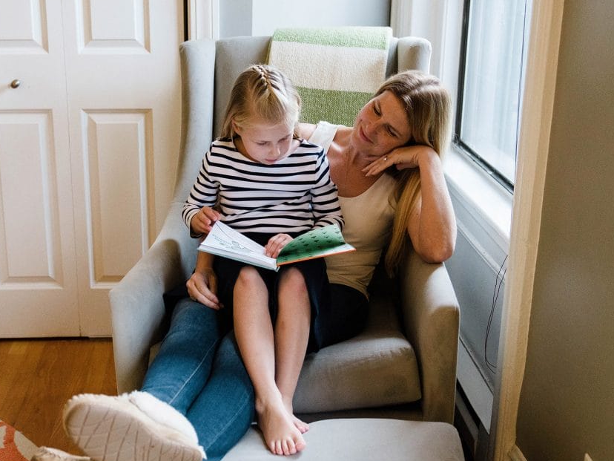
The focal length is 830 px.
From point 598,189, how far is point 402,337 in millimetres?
574

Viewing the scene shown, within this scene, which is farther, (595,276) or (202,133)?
(202,133)

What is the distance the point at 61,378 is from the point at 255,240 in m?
0.97

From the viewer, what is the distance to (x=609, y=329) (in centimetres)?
133

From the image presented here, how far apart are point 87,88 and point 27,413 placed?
99cm

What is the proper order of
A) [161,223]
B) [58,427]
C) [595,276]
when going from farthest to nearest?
1. [161,223]
2. [58,427]
3. [595,276]

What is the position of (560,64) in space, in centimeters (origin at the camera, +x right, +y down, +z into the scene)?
(44, -29, 149)

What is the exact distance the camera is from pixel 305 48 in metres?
2.26

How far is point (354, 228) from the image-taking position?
1.95m

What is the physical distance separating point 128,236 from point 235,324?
1094 mm

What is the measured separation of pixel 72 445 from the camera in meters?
2.16

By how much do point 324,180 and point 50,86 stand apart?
109 cm

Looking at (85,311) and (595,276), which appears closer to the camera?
(595,276)

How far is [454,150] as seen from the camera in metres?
2.61

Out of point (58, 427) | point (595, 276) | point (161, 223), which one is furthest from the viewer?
point (161, 223)

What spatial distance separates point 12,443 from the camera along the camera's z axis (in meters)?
2.12

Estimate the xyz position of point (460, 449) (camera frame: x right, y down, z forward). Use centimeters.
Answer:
(28, 40, 156)

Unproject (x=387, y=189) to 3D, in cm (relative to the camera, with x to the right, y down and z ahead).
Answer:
(19, -10, 196)

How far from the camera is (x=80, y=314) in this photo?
2.74m

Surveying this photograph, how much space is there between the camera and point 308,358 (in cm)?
173

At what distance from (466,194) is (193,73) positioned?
0.79 m

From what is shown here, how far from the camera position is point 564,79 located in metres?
1.48

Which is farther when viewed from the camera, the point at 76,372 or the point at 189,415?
the point at 76,372
